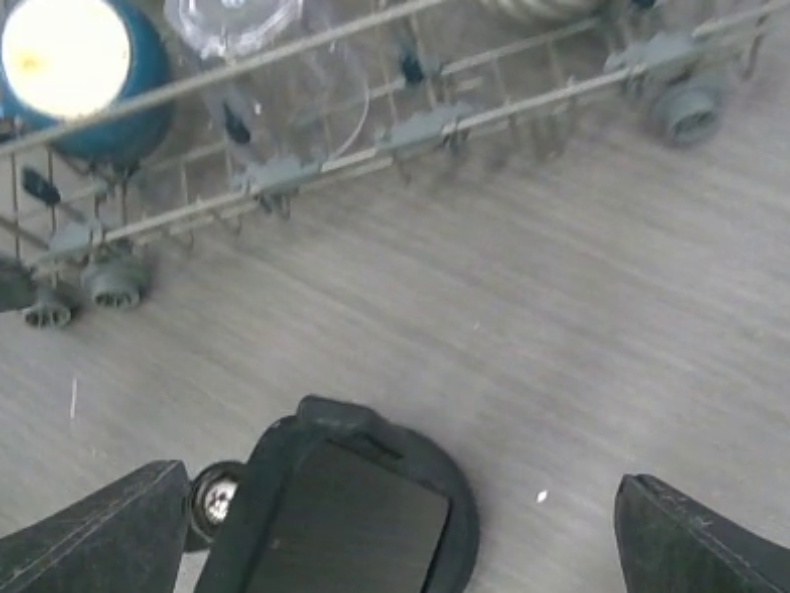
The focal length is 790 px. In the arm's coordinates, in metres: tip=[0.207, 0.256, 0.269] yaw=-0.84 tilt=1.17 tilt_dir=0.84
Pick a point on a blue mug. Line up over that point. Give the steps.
Blue mug: at (79, 51)
Where the gripper would land: (533, 571)
Gap right in the image ~ -0.193 m
Gap up in the image ~ 0.232 m
Image right, in the arm's axes = (cos(yaw), sin(yaw)) = (cos(-0.84), sin(-0.84)) = (0.667, -0.745)
Image up, in the arm's axes = (-sin(yaw), cos(yaw)) = (0.745, 0.667)
Move = gap right * image right + gap up * image up = -0.193 * (0.667, -0.745) + 0.232 * (0.745, 0.667) = (0.044, 0.299) m
Goal = tip + move = (0.207, 0.256) + (0.044, 0.299) = (0.251, 0.555) m
Length of the move = sqrt(0.044**2 + 0.299**2) = 0.302 m
Lined up before the move (within 0.02 m)? 0.302 >= 0.02, so no
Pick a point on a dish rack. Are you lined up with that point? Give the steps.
Dish rack: at (460, 77)
Where the gripper would land: (533, 571)
Gap right in the image ~ -0.031 m
Gap up in the image ~ 0.271 m
Image right, in the arm's axes = (cos(yaw), sin(yaw)) = (cos(-0.84), sin(-0.84)) = (0.667, -0.745)
Image up, in the arm's axes = (-sin(yaw), cos(yaw)) = (0.745, 0.667)
Move = gap right * image right + gap up * image up = -0.031 * (0.667, -0.745) + 0.271 * (0.745, 0.667) = (0.181, 0.204) m
Goal = tip + move = (0.207, 0.256) + (0.181, 0.204) = (0.388, 0.460) m
Length of the move = sqrt(0.181**2 + 0.204**2) = 0.273 m
Lined up (within 0.02 m)? 0.273 >= 0.02, so no
